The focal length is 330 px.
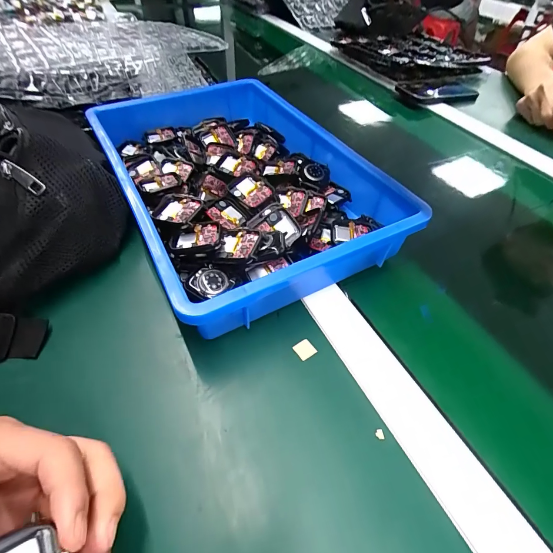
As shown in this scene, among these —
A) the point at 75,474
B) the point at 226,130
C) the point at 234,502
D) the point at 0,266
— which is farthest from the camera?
the point at 226,130

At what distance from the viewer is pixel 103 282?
33.2 cm

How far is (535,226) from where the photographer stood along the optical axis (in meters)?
0.947

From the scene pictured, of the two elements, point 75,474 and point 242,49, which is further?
point 242,49

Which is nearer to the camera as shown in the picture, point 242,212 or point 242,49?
point 242,212

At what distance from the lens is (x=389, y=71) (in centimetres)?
72.0

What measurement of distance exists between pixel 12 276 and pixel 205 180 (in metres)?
0.192

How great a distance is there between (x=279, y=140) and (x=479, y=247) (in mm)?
879

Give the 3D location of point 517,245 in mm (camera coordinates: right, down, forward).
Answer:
(715, -93, 979)

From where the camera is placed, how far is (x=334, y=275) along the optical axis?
312 millimetres

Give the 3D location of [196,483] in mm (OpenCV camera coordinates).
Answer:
(-55, 143, 228)

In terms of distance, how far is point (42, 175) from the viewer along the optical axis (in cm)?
29.1

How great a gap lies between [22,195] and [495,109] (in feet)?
3.393

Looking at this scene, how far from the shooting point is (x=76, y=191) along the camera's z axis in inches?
12.19

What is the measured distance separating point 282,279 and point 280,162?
199mm

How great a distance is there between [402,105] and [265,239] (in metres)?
0.603

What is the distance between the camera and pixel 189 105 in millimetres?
477

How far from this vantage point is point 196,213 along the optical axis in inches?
11.86

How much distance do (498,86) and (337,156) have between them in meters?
0.695

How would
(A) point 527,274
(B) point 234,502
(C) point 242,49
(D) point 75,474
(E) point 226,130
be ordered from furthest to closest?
1. (C) point 242,49
2. (A) point 527,274
3. (E) point 226,130
4. (B) point 234,502
5. (D) point 75,474

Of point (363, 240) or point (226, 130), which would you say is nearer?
point (363, 240)

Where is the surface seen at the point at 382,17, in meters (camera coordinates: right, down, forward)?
(0.281, -0.689, 0.880)

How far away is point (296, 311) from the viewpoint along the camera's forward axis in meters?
0.311
